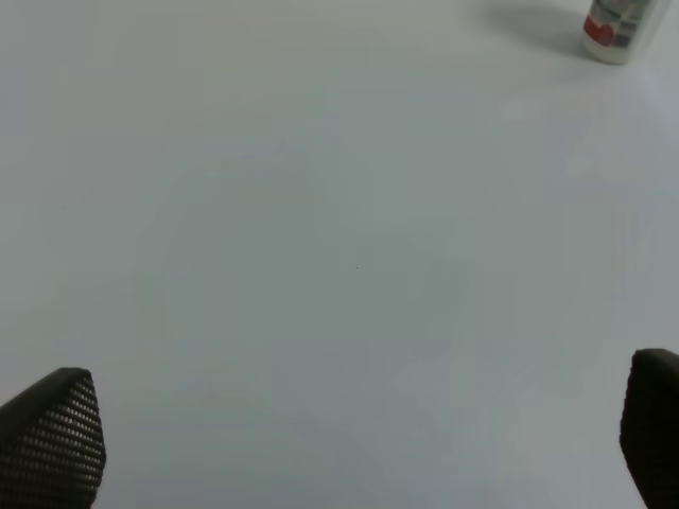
Of the surface at (450, 141) and the surface at (243, 347), the one nearer the lens is the surface at (243, 347).
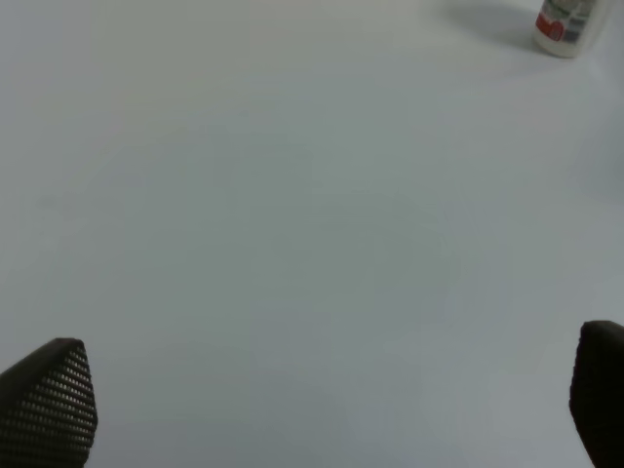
Of the surface at (564, 93) and the surface at (455, 315), the one nearer the lens is the surface at (455, 315).
